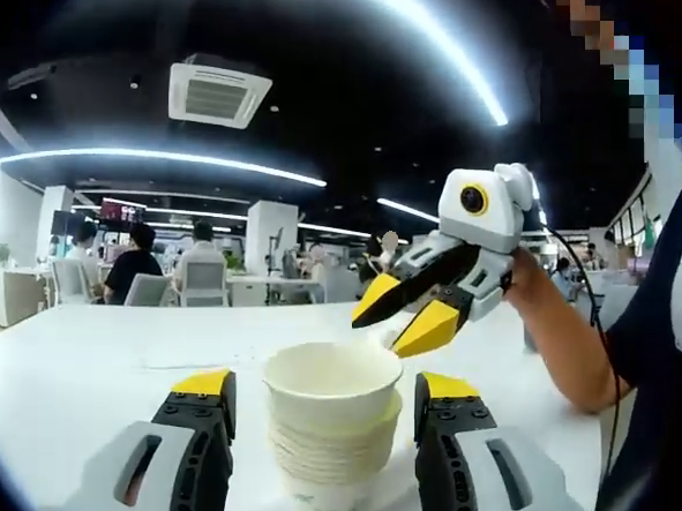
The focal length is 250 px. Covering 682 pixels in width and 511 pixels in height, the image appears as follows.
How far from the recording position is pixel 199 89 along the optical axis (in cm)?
161.3

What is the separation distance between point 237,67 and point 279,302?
3615 mm

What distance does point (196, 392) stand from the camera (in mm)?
73

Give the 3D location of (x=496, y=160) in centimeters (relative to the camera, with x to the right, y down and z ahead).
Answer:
(242.1, -147.7, 302.3)

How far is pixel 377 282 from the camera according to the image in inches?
7.65

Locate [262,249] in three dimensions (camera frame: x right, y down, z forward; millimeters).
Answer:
(-1898, -147, 5723)

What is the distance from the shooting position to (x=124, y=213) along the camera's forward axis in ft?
6.576

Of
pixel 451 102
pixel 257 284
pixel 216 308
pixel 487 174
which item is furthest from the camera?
pixel 257 284

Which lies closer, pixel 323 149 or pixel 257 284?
pixel 257 284

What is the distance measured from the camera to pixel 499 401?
26.1 cm

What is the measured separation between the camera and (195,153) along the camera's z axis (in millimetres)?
3205

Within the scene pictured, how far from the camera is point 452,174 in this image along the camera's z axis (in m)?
0.198

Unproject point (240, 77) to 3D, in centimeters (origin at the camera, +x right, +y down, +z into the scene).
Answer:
(-85.0, -157.1, 159.0)

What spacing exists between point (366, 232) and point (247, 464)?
5.666 metres

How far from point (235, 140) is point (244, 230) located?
3523 mm

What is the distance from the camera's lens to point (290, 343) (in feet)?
1.886

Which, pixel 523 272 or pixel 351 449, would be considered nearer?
pixel 351 449

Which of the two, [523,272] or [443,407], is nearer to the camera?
[443,407]

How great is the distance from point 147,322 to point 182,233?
19.466 feet

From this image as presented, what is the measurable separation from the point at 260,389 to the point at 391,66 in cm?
241.4

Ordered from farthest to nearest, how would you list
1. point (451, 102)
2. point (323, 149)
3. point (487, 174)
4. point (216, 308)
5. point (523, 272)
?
point (323, 149) > point (451, 102) > point (216, 308) > point (523, 272) > point (487, 174)

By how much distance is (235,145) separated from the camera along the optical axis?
3.132 meters

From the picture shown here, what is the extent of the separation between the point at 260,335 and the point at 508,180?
2.122 feet
